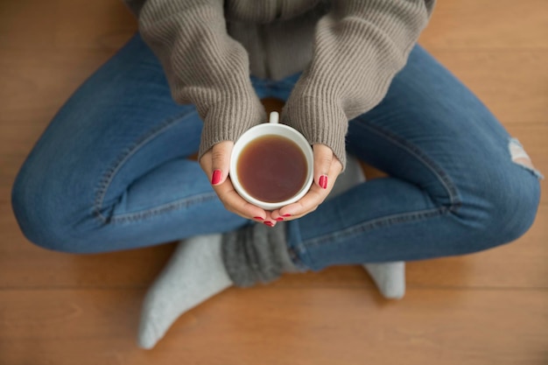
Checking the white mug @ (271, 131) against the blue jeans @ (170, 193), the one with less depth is the white mug.
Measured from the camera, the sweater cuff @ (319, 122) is 73.5 cm away.
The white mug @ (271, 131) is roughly 9.2 cm across.
